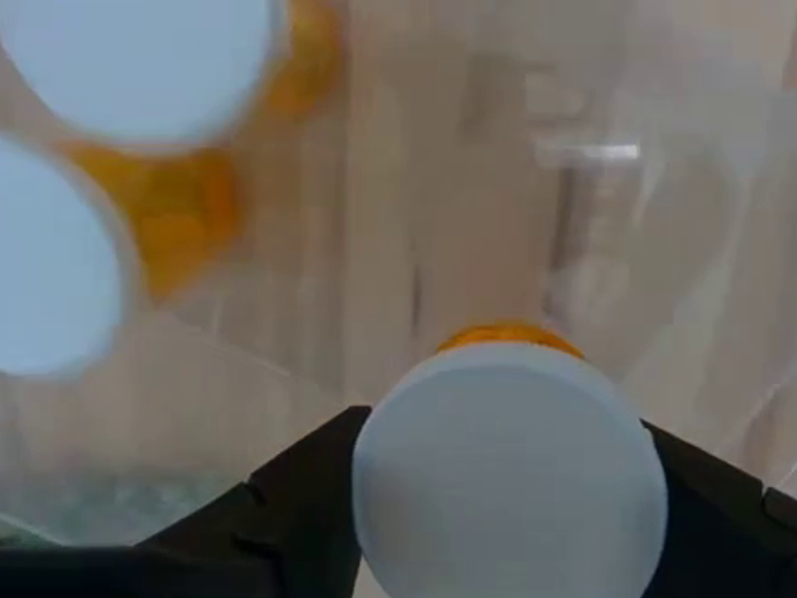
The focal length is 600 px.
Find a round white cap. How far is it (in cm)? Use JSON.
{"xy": [144, 67], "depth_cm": 9.2}
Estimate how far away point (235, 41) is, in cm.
9.2
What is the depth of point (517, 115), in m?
0.160
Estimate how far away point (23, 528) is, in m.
0.215
